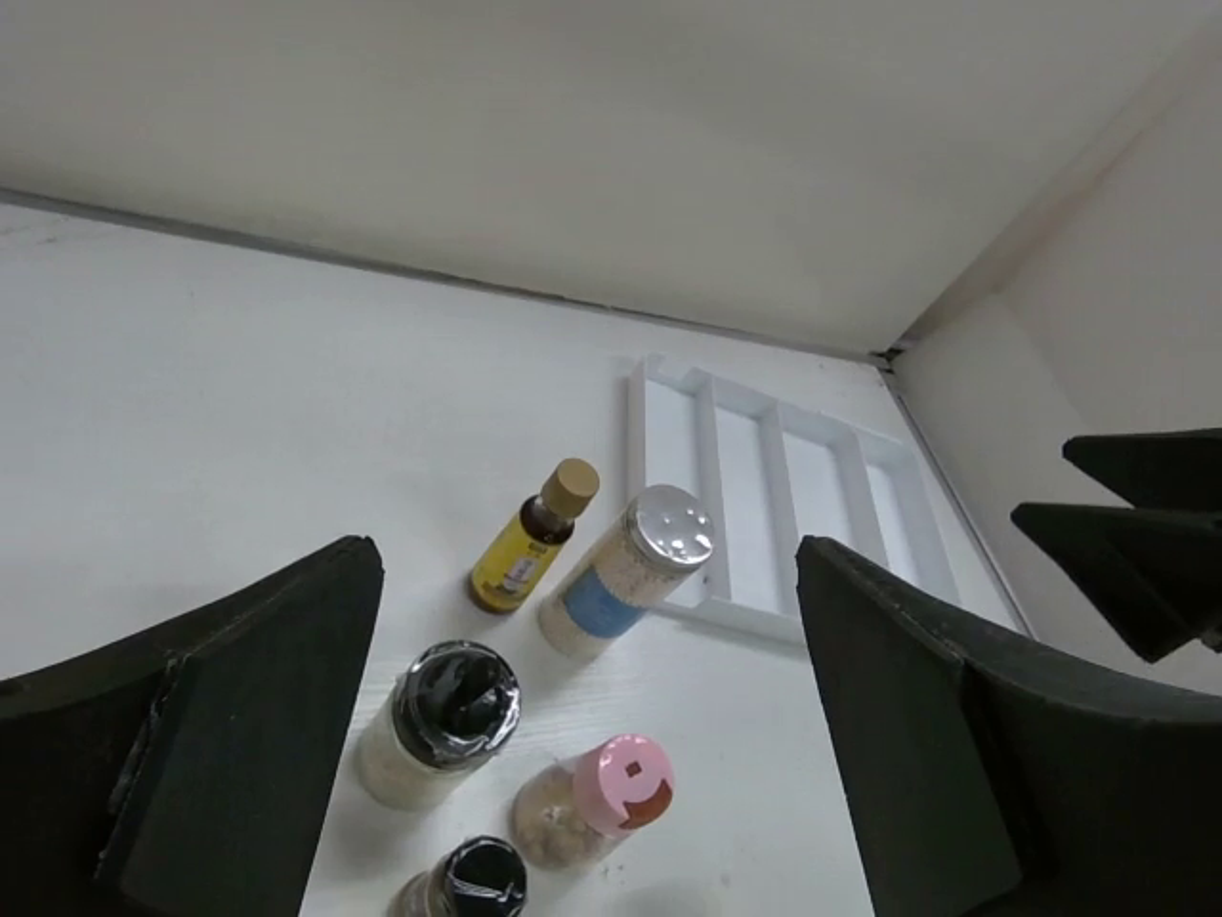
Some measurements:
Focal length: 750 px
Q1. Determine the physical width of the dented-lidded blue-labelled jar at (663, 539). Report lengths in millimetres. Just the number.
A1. 53

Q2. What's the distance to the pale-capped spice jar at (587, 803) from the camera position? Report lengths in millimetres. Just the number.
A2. 388

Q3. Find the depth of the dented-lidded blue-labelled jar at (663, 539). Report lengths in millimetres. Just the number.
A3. 443

